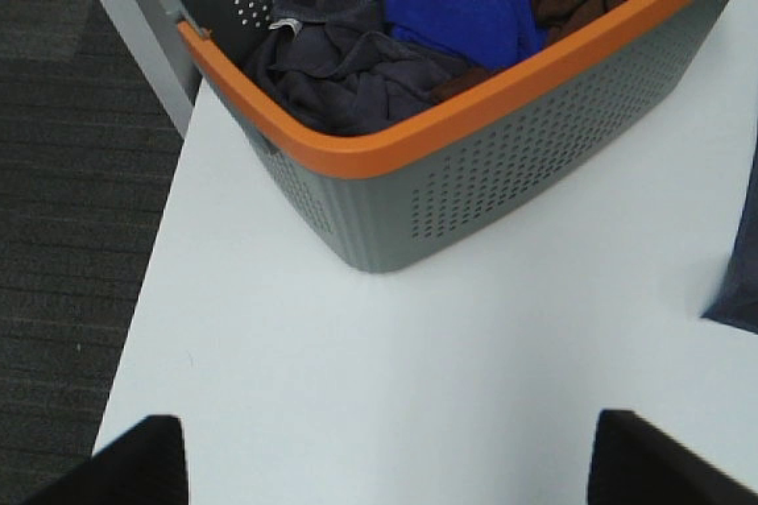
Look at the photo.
How far left or right of the fingertips is the basket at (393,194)? Measure in inches.
Answer: right: 0.3 inches
